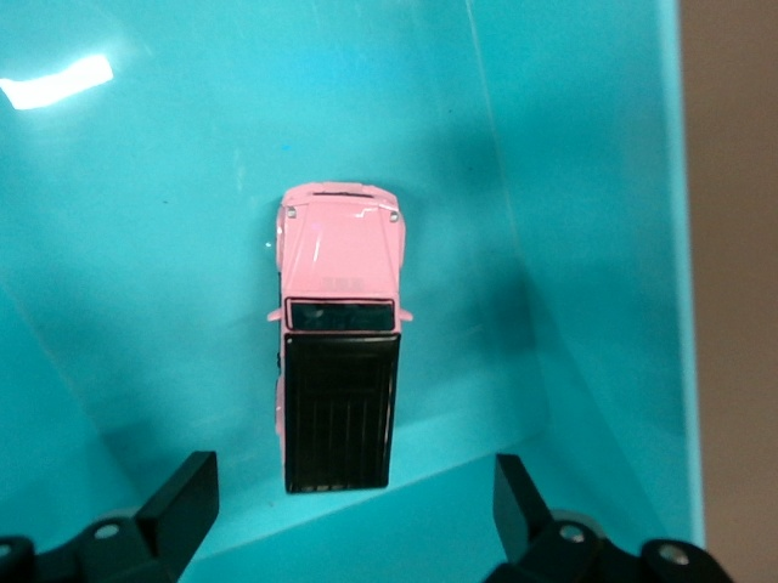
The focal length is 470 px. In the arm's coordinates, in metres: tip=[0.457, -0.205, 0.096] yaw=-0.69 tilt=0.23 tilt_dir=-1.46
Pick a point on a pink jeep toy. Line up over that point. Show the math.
Pink jeep toy: at (339, 352)
Where the gripper would land: (354, 430)
Error right in the picture ≈ -0.005 m
Error up in the picture ≈ 0.034 m
Picture right, in the arm's axes = (cos(yaw), sin(yaw)) = (cos(-0.69), sin(-0.69)) = (0.771, -0.637)
Picture up, in the arm's axes = (-sin(yaw), cos(yaw)) = (0.637, 0.771)
Move = error right × picture right + error up × picture up = -0.005 × (0.771, -0.637) + 0.034 × (0.637, 0.771) = (0.018, 0.029) m
New position = tip + move = (0.457, -0.205) + (0.018, 0.029) = (0.475, -0.176) m
Distance to move = √(0.018² + 0.029²) = 0.034 m
Lined up before moving (within 0.02 m)? 0.034 ≥ 0.02, so no
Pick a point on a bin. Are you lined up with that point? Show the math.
Bin: at (584, 184)
Where the gripper would land: (354, 430)
Error right in the picture ≈ 0.079 m
Error up in the picture ≈ 0.094 m
Picture right, in the arm's axes = (cos(yaw), sin(yaw)) = (cos(-0.69), sin(-0.69)) = (0.771, -0.637)
Picture up, in the arm's axes = (-sin(yaw), cos(yaw)) = (0.637, 0.771)
Move = error right × picture right + error up × picture up = 0.079 × (0.771, -0.637) + 0.094 × (0.637, 0.771) = (0.121, 0.022) m
New position = tip + move = (0.457, -0.205) + (0.121, 0.022) = (0.578, -0.183) m
Distance to move = √(0.121² + 0.022²) = 0.123 m
Lined up (within 0.02 m)? 0.123 ≥ 0.02, so no
